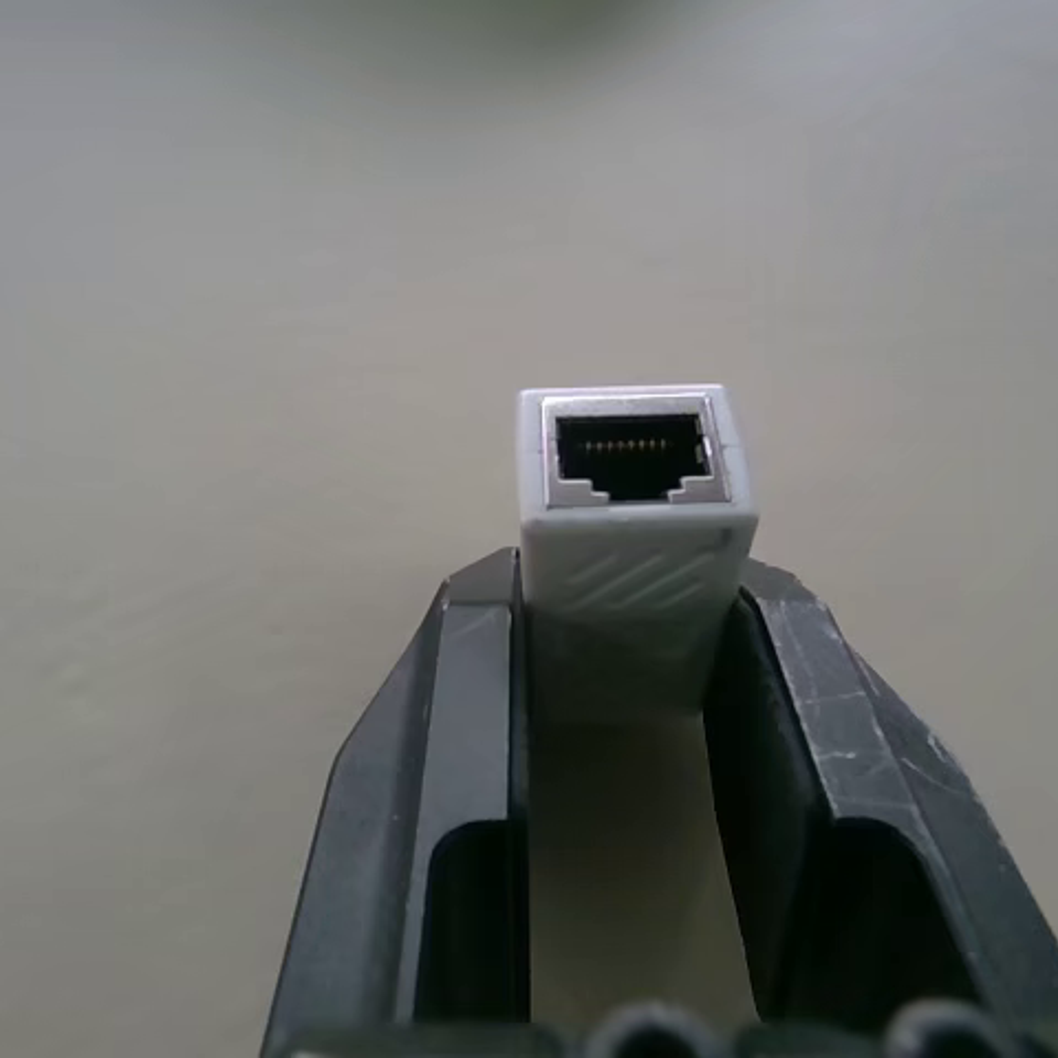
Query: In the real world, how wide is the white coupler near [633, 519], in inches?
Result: Approximately 0.8 inches.
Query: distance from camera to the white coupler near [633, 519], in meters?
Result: Approximately 0.073 meters.
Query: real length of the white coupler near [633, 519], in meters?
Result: Approximately 0.034 meters.
